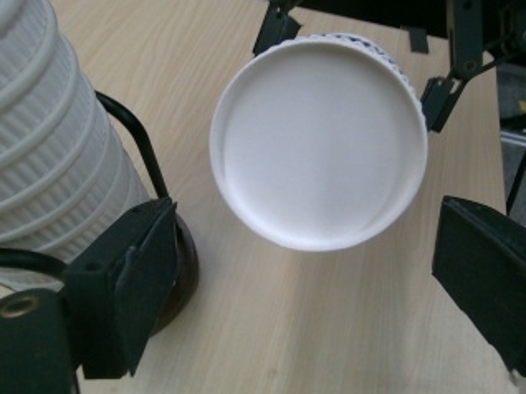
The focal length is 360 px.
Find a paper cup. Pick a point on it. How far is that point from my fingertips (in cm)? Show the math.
Where the fingertips would meet: pixel (302, 219), depth ≈ 11.4 cm
Paper cup: pixel (318, 131), depth ≈ 10.0 cm
Ahead = object depth − fingertip depth = 10.0 − 11.4 = -1.4 cm
Right of the fingertips ≈ 0.3 cm
Down from the fingertips ≈ -2.5 cm
Total distance = √(ahead² + right² + down²) = √((-1.4)² + 0.3² + (-2.5)²) = 2.9 cm
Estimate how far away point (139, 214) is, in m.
0.089
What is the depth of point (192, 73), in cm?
36.7
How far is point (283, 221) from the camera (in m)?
0.109
